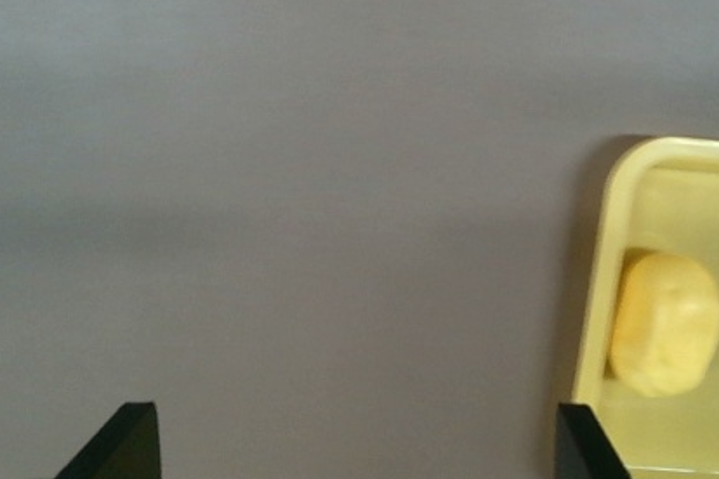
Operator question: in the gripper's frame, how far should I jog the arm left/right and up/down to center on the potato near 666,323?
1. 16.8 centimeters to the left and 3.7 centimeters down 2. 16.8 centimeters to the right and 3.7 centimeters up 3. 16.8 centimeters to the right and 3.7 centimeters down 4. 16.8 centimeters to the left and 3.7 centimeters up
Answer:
3.
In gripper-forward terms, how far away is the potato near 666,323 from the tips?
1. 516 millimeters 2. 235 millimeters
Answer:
2.
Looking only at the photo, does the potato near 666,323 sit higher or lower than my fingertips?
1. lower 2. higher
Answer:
2.
